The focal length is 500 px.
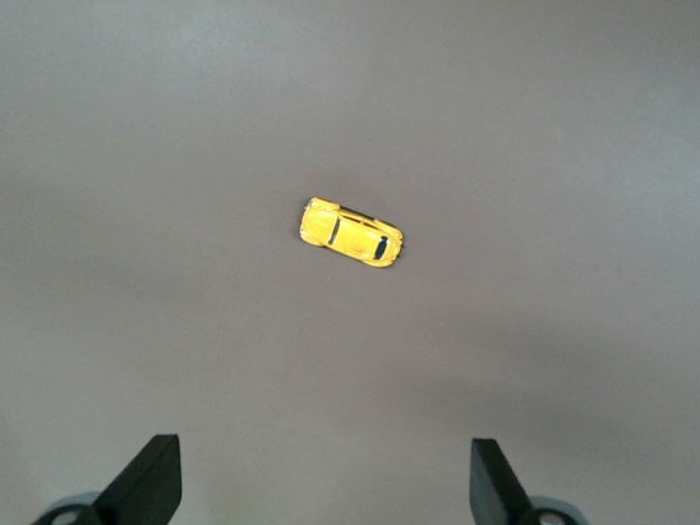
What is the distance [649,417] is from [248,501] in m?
0.483

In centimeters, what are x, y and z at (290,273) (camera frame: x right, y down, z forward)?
(-6.5, 1.3, 54.9)

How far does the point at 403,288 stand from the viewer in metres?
0.541

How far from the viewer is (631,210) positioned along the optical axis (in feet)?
1.658

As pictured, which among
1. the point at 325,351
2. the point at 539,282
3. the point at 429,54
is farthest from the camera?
the point at 325,351

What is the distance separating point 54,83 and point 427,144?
0.400 metres

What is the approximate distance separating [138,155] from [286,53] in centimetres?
19.3

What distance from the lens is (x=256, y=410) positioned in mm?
582

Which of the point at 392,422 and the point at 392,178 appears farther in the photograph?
the point at 392,422

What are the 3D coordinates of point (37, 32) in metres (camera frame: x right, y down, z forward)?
(-0.325, -0.239, 0.521)

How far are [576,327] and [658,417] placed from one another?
5.67 inches

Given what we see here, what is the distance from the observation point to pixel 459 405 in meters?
0.560

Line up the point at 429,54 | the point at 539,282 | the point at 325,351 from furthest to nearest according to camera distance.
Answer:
1. the point at 325,351
2. the point at 539,282
3. the point at 429,54

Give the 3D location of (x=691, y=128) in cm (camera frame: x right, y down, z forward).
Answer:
(34.4, -13.5, 48.6)

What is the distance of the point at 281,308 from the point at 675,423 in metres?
0.463

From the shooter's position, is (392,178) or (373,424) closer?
(392,178)

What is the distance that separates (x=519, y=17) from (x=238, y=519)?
0.652 meters

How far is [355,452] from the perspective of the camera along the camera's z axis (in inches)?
22.92

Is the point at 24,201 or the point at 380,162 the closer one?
the point at 380,162

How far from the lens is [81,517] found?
10.8cm

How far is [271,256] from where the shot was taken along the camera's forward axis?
0.547m

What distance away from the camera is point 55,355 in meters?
0.590

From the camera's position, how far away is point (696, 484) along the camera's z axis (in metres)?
0.552
